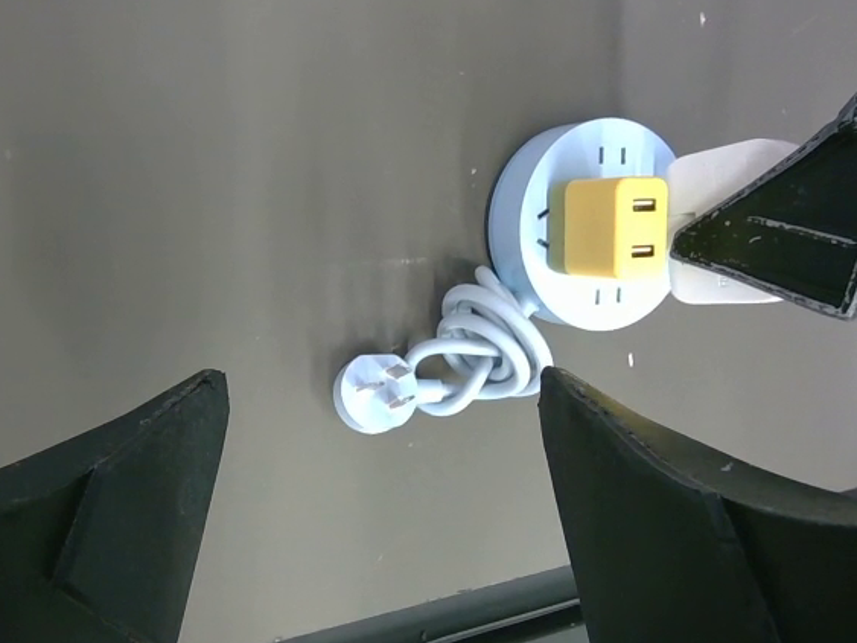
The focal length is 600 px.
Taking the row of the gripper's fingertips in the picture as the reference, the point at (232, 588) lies below it.
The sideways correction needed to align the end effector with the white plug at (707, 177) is 135 mm right.
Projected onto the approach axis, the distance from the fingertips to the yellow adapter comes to 93 mm.
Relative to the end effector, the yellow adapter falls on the right.
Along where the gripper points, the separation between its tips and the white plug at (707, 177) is 119 mm.
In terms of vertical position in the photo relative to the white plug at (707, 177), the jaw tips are further down.
